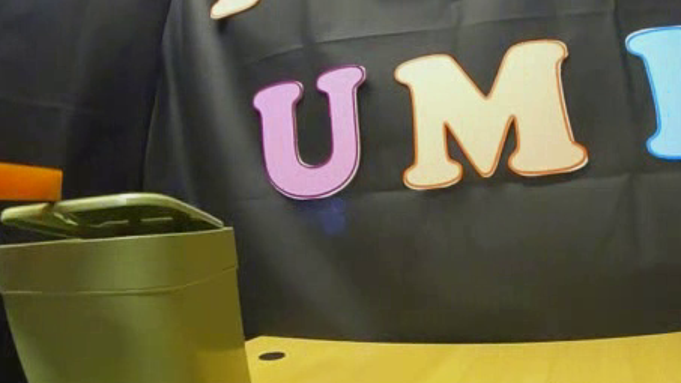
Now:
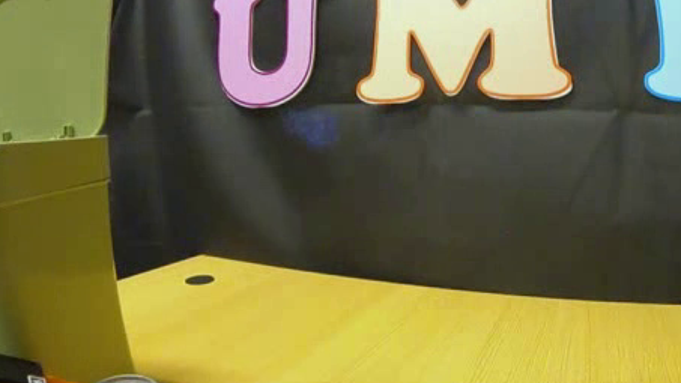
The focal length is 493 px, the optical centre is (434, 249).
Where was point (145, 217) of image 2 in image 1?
hidden
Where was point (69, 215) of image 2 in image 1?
[221, 295]
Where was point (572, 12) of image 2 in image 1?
[579, 92]
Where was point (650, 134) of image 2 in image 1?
[657, 191]
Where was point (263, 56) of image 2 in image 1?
[310, 151]
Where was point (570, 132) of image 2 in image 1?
[590, 197]
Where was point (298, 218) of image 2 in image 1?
[358, 294]
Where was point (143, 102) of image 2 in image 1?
[189, 199]
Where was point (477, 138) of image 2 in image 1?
[512, 212]
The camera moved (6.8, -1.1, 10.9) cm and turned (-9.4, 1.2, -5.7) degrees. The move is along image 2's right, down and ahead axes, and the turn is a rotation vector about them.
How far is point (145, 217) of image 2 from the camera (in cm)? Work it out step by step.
Same point in image 1: hidden, so can't triangulate
Estimated depth ~ 95.4 cm
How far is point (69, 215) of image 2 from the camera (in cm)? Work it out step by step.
Same point in image 1: (221, 295)
Lens distortion: too large to triangulate
Estimated depth ~ 27.6 cm
